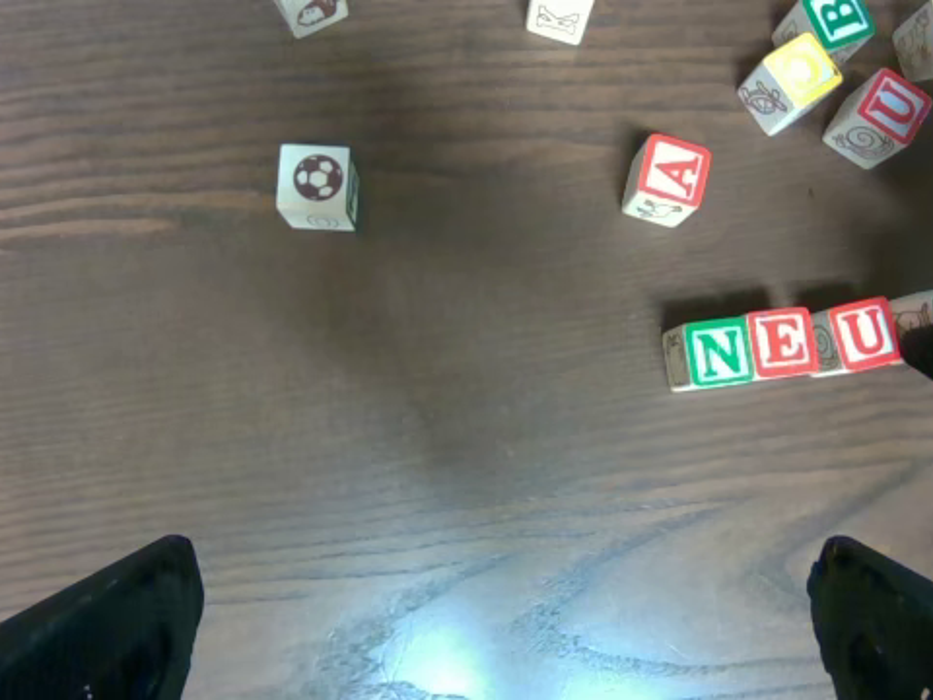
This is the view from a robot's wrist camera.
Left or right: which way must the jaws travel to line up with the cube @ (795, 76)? Right.
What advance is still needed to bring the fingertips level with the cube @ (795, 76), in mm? 254 millimeters.
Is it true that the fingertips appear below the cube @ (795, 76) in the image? Yes.
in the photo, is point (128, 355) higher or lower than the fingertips Higher.
